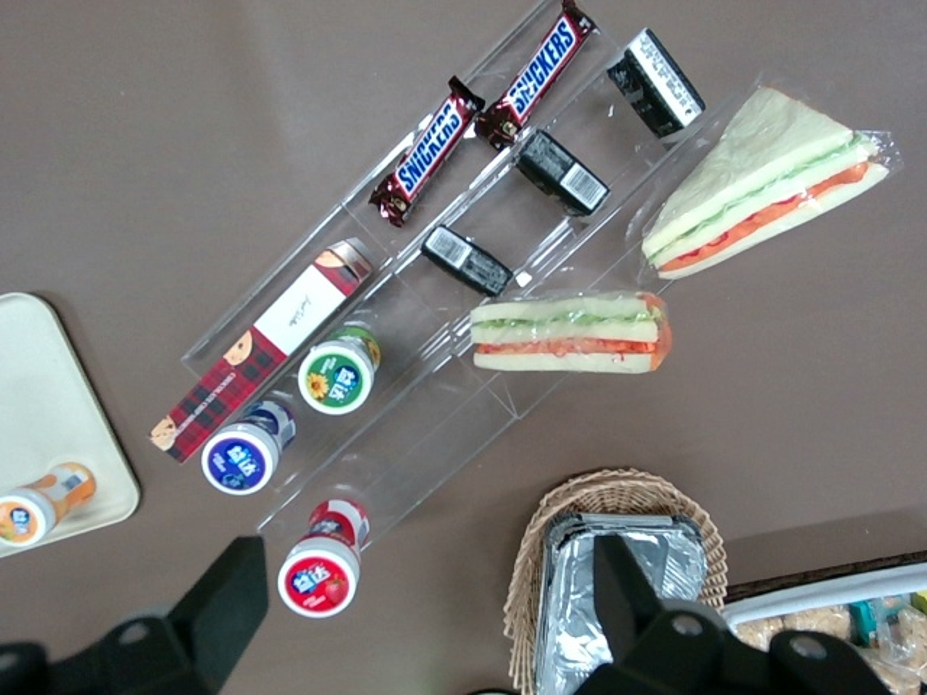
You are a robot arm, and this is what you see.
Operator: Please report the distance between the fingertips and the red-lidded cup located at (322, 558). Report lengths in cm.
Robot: 27.0
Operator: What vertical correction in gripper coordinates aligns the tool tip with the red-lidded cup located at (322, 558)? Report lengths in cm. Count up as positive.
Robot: -12.4
